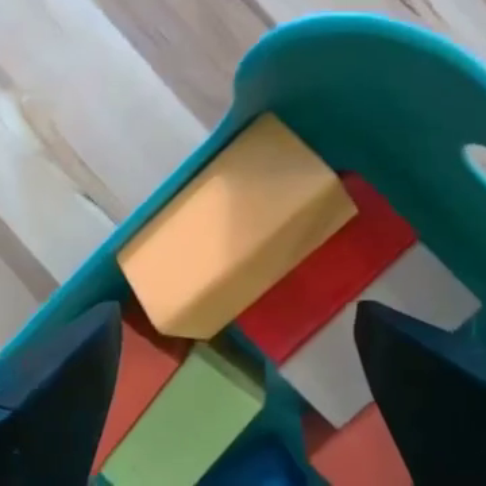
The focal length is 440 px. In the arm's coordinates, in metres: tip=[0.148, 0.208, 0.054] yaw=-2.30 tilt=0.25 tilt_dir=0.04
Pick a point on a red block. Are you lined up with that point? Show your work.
Red block: pixel (336, 270)
Going straight down, the gripper lands at: (253, 291)
Gap right in the picture ≈ 0.024 m
Gap up in the picture ≈ 0.006 m
Picture right, in the arm's axes = (cos(yaw), sin(yaw)) = (cos(-2.30), sin(-2.30)) = (-0.666, -0.746)
Picture up, in the arm's axes = (-sin(yaw), cos(yaw)) = (0.746, -0.666)
Move = gap right * picture right + gap up * picture up = 0.024 * (-0.666, -0.746) + 0.006 * (0.746, -0.666) = (-0.012, -0.022) m
New position = tip + move = (0.148, 0.208) + (-0.012, -0.022) = (0.136, 0.186) m
Distance to move = sqrt((-0.012)^2 + (-0.022)^2) = 0.025 m
Lined up (within 0.02 m)? 0.025 >= 0.02, so no
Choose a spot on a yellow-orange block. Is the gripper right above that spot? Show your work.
Yellow-orange block: pixel (234, 243)
Going straight down, the gripper lands at: (253, 291)
Gap right in the picture ≈ -0.006 m
Gap up in the picture ≈ 0.015 m
Picture right, in the arm's axes = (cos(yaw), sin(yaw)) = (cos(-2.30), sin(-2.30)) = (-0.666, -0.746)
Picture up, in the arm's axes = (-sin(yaw), cos(yaw)) = (0.746, -0.666)
Move = gap right * picture right + gap up * picture up = -0.006 * (-0.666, -0.746) + 0.015 * (0.746, -0.666) = (0.015, -0.006) m
New position = tip + move = (0.148, 0.208) + (0.015, -0.006) = (0.163, 0.202) m
Distance to move = sqrt(0.015^2 + (-0.006)^2) = 0.016 m
Lined up (within 0.02 m)? 0.016 < 0.02, so yes
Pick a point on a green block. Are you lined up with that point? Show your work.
Green block: pixel (188, 420)
Going straight down, the gripper lands at: (253, 291)
Gap right in the picture ≈ -0.022 m
Gap up in the picture ≈ -0.052 m
Picture right, in the arm's axes = (cos(yaw), sin(yaw)) = (cos(-2.30), sin(-2.30)) = (-0.666, -0.746)
Picture up, in the arm's axes = (-sin(yaw), cos(yaw)) = (0.746, -0.666)
Move = gap right * picture right + gap up * picture up = -0.022 * (-0.666, -0.746) + (-0.052) * (0.746, -0.666) = (-0.024, 0.051) m
New position = tip + move = (0.148, 0.208) + (-0.024, 0.051) = (0.124, 0.259) m
Distance to move = sqrt((-0.024)^2 + 0.051^2) = 0.056 m
Lined up (within 0.02 m)? 0.056 >= 0.02, so no
